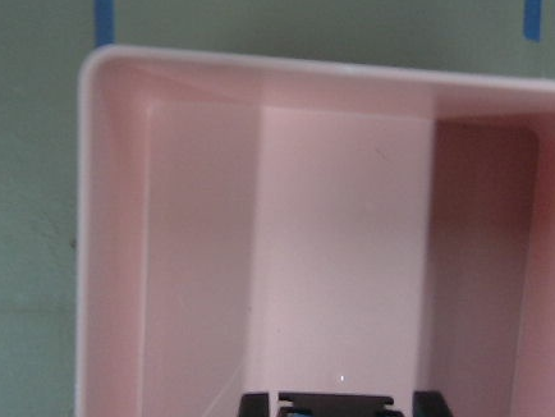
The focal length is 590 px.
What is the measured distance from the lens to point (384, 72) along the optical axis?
0.23m

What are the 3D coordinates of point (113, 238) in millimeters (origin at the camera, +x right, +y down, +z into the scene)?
(-73, 13, 266)

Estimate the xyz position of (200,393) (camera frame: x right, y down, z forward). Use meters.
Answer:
(-0.043, 0.102, 0.328)

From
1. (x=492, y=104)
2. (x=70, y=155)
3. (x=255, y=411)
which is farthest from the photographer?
(x=70, y=155)

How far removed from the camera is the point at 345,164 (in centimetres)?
32.5

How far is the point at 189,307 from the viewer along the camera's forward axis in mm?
324

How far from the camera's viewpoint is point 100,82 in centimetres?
22.8

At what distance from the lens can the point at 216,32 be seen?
1.031ft

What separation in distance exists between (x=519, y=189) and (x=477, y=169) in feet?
0.09

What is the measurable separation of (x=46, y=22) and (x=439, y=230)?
237mm

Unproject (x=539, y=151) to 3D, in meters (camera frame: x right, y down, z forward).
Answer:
(0.147, -0.032, 0.331)

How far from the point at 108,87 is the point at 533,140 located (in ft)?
0.76

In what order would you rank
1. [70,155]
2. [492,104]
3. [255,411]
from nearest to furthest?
[255,411] < [492,104] < [70,155]

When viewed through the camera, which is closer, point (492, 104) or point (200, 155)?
point (492, 104)

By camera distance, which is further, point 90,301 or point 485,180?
point 485,180

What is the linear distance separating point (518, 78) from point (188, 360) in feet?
0.79

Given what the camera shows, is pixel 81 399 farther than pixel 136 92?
No

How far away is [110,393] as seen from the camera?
274 millimetres

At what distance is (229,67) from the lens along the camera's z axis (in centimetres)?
22.8

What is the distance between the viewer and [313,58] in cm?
31.9

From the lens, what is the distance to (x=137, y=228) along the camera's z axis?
1.031ft

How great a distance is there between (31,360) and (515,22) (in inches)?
12.69
